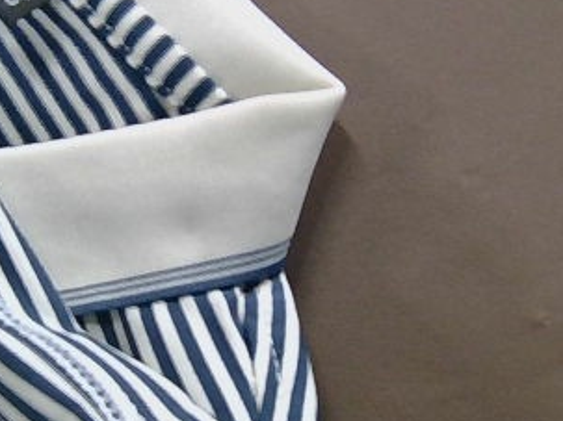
**Question:** Please tell me the depth of point (x=511, y=412) as seen from the camera.
**Answer:** 19.9 centimeters

**Question:** Give the depth of point (x=376, y=136) relative to the camera.
**Answer:** 20.7 centimeters

**Question:** What distance separates point (x=188, y=130) from the camera?
**Answer:** 19.2 centimeters

**Question:** Let me know the depth of point (x=528, y=267).
**Answer:** 20.1 centimeters

**Question:** I'd like the distance from the camera to point (x=378, y=114).
**Answer:** 20.7 centimeters

**Question:** Give me the range from the camera to point (x=201, y=299).
**Answer:** 19.4 centimeters

**Question:** Depth reading at point (x=337, y=206)?
**Answer:** 20.6 centimeters

**Question:** In three-dimensional space, how far apart are point (x=201, y=299) and point (x=528, y=267)?
**Answer:** 7.5 centimeters

